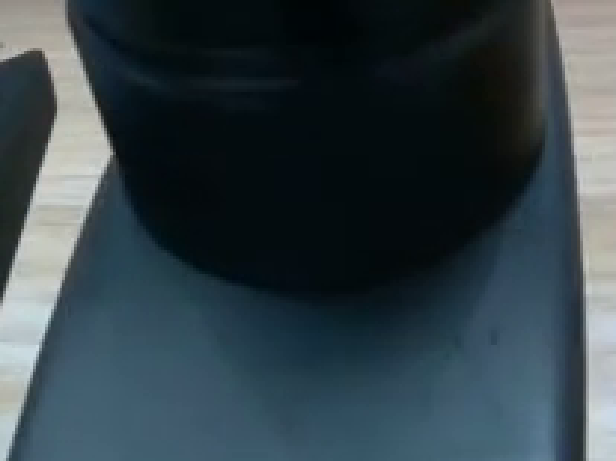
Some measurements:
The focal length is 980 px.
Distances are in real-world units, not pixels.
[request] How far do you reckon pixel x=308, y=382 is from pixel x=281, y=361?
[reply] About 0.1 inches.
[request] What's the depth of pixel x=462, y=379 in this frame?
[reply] The depth is 2.4 inches.
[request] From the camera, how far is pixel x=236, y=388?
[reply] Pixel x=236, y=388 sits about 2.5 inches away.
